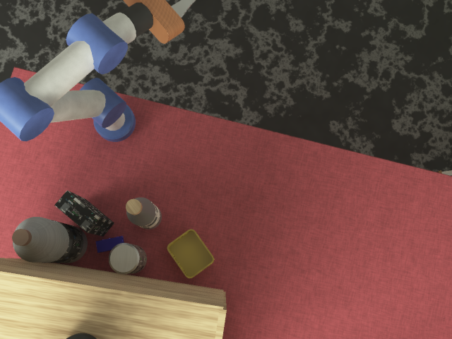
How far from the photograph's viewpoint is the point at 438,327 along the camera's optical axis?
1.255 m

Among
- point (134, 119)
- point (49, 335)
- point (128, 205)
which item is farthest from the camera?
point (134, 119)

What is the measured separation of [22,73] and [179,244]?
579 millimetres

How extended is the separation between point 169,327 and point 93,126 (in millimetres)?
727

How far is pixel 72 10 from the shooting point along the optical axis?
2214 millimetres

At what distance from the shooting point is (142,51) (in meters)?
2.183

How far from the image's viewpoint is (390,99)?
7.062 ft

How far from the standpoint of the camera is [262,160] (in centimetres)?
132.2

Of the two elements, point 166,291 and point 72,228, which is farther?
point 72,228

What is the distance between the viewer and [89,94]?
3.576 ft

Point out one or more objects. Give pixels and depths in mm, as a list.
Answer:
- tray (190, 253): 1279 mm
- block (109, 244): 1270 mm

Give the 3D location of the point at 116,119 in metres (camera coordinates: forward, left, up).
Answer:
(1.197, 0.241, 0.109)

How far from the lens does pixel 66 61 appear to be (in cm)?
93.1

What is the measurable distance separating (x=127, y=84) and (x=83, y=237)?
3.378 ft

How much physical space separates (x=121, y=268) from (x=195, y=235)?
0.205 m

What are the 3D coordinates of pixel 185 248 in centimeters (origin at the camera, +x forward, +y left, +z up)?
(128.1, 9.5, -18.5)

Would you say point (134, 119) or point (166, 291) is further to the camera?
point (134, 119)

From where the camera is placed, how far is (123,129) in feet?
4.259
